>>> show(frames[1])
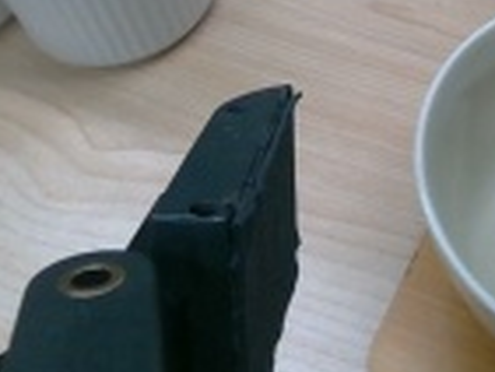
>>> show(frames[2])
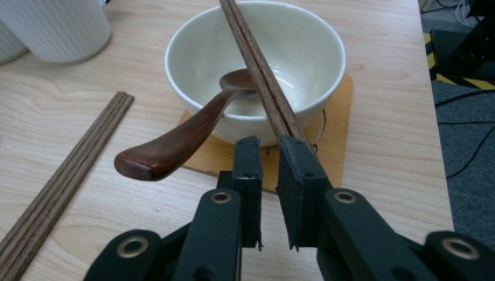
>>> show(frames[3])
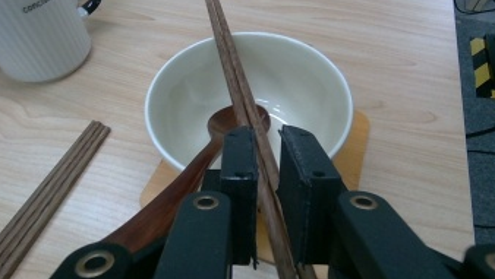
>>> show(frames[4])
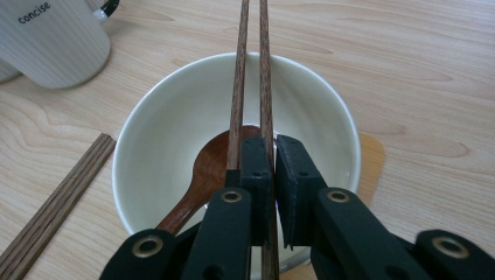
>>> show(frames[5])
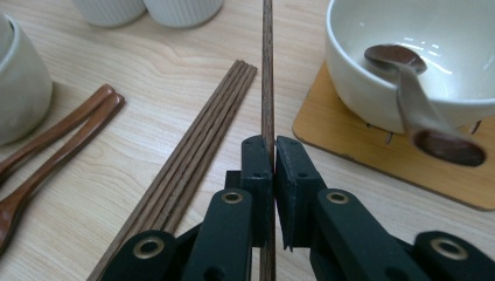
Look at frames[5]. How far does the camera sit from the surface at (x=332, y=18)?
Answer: It's about 16.1 cm away.
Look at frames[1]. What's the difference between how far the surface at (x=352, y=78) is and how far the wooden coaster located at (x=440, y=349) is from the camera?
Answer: Something like 6.8 cm.
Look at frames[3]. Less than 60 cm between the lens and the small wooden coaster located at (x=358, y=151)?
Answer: Yes
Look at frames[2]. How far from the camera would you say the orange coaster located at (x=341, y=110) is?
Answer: The camera is 22.4 cm from the orange coaster located at (x=341, y=110).
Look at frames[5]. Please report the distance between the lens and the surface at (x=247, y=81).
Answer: Depth: 22.4 cm.
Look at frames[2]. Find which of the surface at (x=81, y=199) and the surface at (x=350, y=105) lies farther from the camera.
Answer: It's the surface at (x=350, y=105).
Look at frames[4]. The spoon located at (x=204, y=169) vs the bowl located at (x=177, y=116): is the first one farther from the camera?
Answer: No
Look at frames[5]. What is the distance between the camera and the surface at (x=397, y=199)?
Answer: Around 16.4 cm.
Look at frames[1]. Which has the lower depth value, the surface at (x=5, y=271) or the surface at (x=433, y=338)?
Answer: Looks like the surface at (x=433, y=338).
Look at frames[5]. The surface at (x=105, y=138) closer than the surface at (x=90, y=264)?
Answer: No
